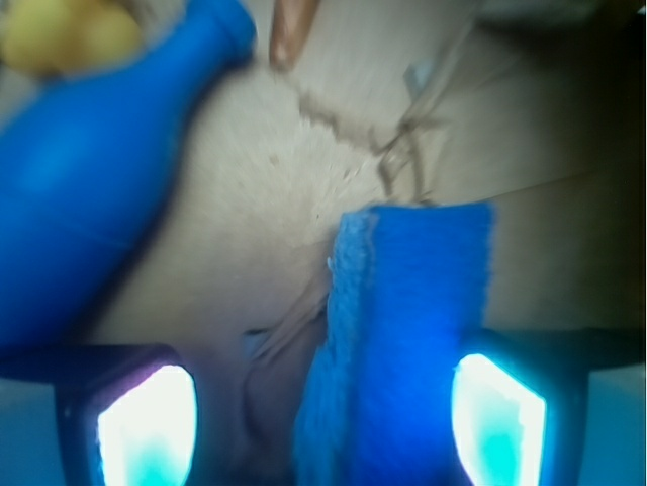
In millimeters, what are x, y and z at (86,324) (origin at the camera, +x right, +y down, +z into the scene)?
(-56, 19, 81)

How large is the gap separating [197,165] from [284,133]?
2.3 centimetres

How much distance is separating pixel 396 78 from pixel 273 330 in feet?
0.233

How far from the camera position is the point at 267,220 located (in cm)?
8.3

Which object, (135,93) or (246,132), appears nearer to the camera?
(135,93)

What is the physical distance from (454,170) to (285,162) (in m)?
0.043

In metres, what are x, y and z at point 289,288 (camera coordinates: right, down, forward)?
(-0.004, 0.010, 0.083)

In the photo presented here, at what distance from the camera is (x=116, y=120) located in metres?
0.060

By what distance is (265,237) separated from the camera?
0.083m

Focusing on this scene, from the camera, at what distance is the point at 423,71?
0.274 feet

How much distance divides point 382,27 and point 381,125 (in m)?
0.026

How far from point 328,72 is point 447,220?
5.0 centimetres

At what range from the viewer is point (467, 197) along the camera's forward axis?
0.273 ft

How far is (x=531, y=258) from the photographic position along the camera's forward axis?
8.3cm

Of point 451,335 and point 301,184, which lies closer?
point 451,335

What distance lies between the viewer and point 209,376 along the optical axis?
8.2 centimetres

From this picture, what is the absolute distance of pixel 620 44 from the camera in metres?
0.079

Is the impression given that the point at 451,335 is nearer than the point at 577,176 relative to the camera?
Yes

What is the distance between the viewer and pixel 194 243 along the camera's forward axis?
0.083 m

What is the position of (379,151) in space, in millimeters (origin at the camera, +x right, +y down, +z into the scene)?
(18, -24, 84)
